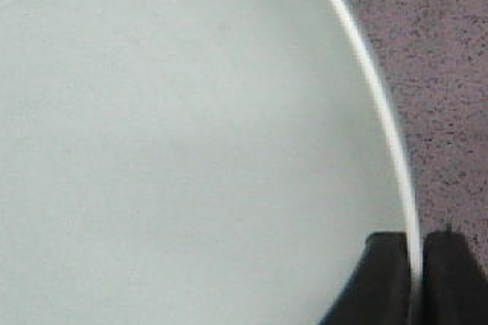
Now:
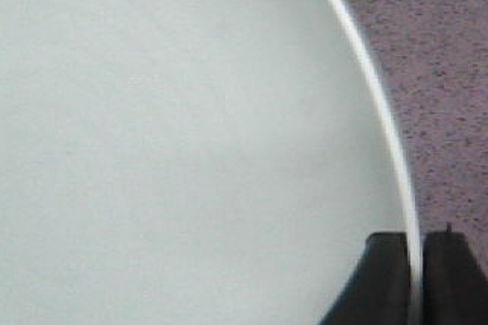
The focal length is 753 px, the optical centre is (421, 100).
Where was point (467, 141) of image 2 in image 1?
hidden
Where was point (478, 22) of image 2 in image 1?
[372, 12]
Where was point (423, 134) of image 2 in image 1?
hidden
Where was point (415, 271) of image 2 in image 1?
on the gripper
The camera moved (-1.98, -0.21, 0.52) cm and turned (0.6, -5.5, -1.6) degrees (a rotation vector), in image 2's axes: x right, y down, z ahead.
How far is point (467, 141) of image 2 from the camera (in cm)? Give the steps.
In image 1: hidden, so can't triangulate
Depth by eye ≈ 43.0 cm
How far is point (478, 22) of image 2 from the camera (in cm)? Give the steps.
In image 1: (372, 12)
Lens distortion: small
Corrected for the turn = (372, 12) rotated by (-0.6, 5.5, 1.6) degrees = (447, 20)
Parallax in x = 447 − 478 = -31 px
Pixels from centre = 447 − 421 = 26 px
Depth = (focal length × move right − pixels from centre × move ahead) / parallax = (753 × (-1.98) − 26 × 0.52) / (-31) = (-1490.94 − 13.52) / (-31) = -1504.46 / (-31) = 48.5 cm
